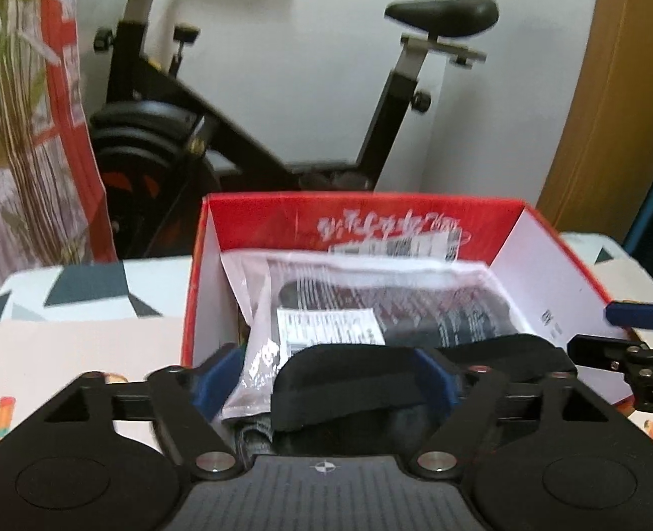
From the viewpoint of this photo, the leafy plant @ column 22, row 98 is 34.1cm away.
The actual distance between the leafy plant @ column 22, row 98 and the red cardboard box @ column 433, row 218 is close to 53.4cm.
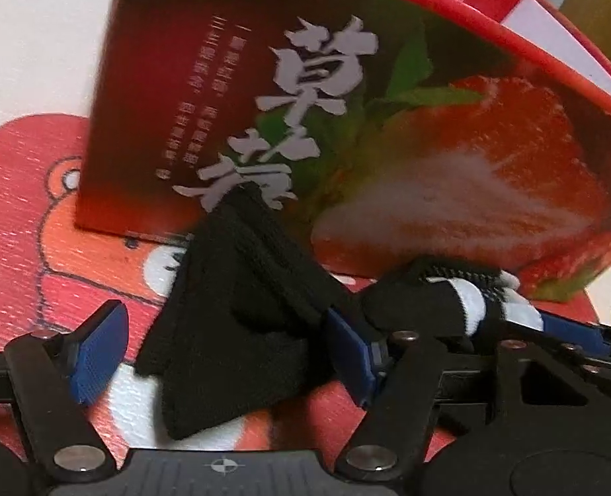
From the viewpoint of this photo, the black glove @ column 235, row 332 is 15.3cm away.
The actual distance between the black glove @ column 235, row 332 and the strawberry box @ column 367, row 120 is close to 7.8cm.
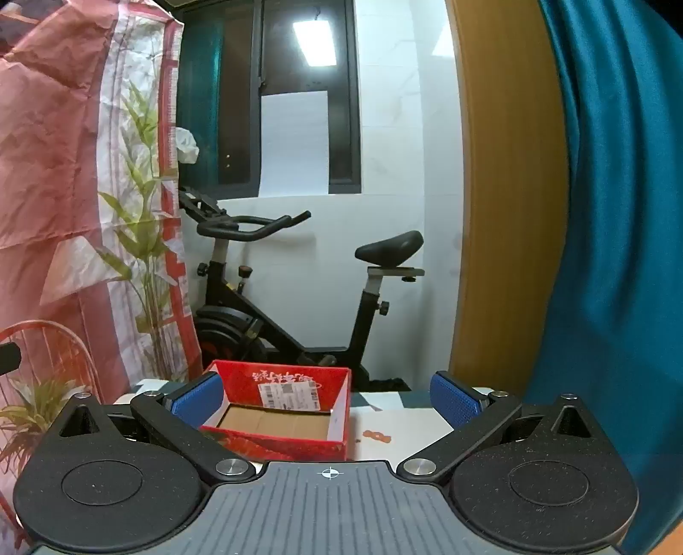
From the viewpoint of this photo, the box @ column 295, row 444 is 44.4cm away.
The actual distance between the box @ column 295, row 444 and the black exercise bike @ column 267, row 326 is close to 78.9cm.
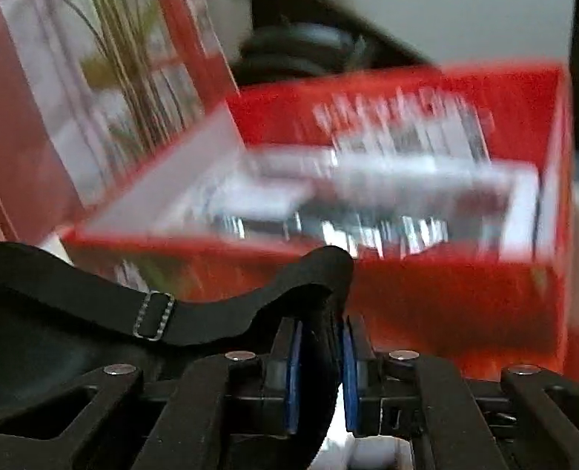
From the viewpoint of this photo, the red strawberry box @ column 421, row 283 is 22.8cm away.
The actual distance between the red strawberry box @ column 421, row 283 and the black eye mask @ column 65, row 335 is close to 14.3cm.
